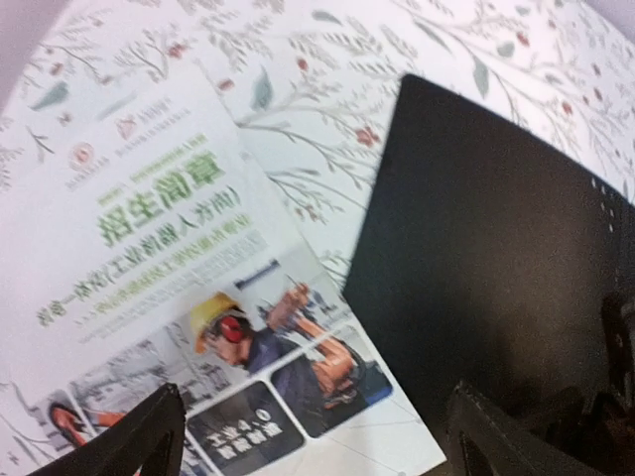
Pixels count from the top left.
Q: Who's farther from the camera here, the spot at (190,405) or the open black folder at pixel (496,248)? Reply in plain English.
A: Of the spot at (190,405) and the open black folder at pixel (496,248), the one sitting further away is the open black folder at pixel (496,248).
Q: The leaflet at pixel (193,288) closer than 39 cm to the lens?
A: yes
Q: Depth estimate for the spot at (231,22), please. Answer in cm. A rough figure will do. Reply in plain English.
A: From the lens, the spot at (231,22) is about 20 cm away.
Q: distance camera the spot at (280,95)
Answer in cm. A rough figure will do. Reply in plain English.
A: The spot at (280,95) is at a depth of 19 cm.
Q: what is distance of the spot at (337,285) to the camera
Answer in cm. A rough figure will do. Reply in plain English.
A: The camera sees the spot at (337,285) at a depth of 18 cm.
